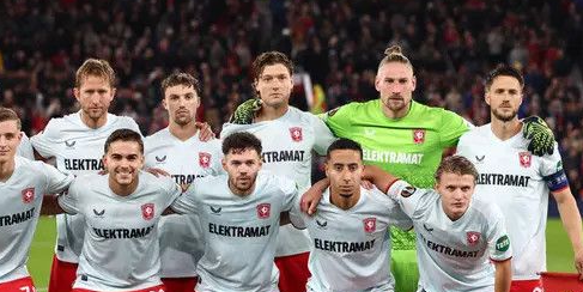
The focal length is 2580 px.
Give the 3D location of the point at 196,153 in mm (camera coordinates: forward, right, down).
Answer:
(19493, -716, 59)

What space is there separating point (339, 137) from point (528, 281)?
6.82ft

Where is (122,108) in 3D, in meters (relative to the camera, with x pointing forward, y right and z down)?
(51.31, -3.37, -0.75)

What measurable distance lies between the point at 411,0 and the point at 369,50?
20.1ft

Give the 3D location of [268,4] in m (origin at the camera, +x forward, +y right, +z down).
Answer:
(64.87, -0.57, -3.57)

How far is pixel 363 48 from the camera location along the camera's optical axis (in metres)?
58.3

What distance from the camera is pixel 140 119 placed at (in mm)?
50249

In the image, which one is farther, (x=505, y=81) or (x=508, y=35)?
(x=508, y=35)

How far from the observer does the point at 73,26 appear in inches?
2271

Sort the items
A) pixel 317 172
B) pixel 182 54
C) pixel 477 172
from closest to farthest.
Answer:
pixel 477 172 < pixel 317 172 < pixel 182 54

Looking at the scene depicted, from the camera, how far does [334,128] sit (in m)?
19.2

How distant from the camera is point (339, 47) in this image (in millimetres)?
59049

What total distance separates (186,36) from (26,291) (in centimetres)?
3979

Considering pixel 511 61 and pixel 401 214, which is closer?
pixel 401 214

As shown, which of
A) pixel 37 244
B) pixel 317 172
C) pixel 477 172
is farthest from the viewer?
pixel 317 172

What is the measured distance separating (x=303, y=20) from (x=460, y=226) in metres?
43.8

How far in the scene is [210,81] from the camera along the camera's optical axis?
179 ft

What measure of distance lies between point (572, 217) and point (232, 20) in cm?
4381

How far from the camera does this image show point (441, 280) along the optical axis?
17592mm

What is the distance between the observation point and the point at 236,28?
6071cm

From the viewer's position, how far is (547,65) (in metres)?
60.8

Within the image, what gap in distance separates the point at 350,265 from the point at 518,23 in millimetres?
46242

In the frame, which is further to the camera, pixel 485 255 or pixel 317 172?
pixel 317 172
